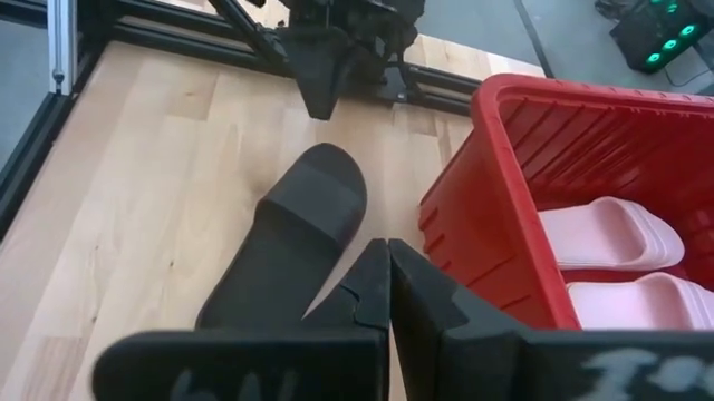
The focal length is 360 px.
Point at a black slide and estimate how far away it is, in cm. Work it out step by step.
Location: (292, 240)
Edge pixels: (251, 227), (328, 275)
Apparent span = √((328 − 251)² + (275 − 227)²) = 91 px
Real span ≈ 9.6 cm
Distance = focal length × real span / apparent span = 360 × 9.6 / 91 = 38.0 cm
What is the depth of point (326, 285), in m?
0.40
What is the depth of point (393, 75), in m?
0.57
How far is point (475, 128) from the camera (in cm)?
31.4
